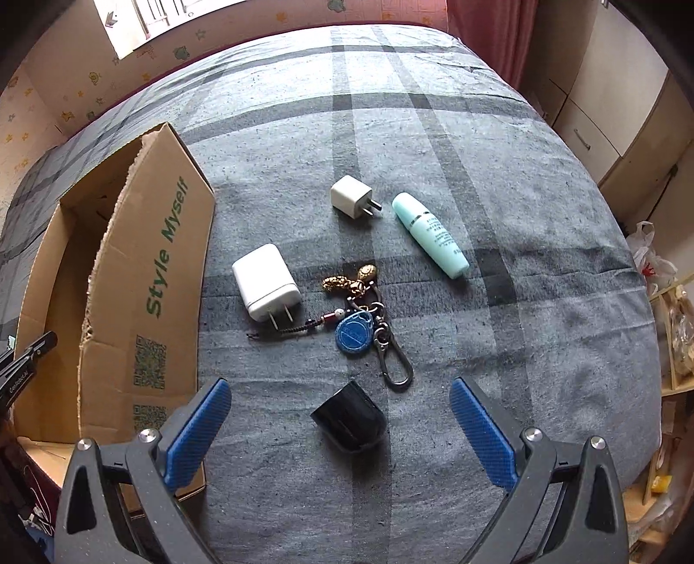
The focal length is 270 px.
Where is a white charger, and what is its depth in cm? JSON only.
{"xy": [268, 288], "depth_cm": 19.4}
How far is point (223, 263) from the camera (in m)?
0.231
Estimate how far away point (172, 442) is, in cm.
6.3
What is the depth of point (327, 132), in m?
0.285
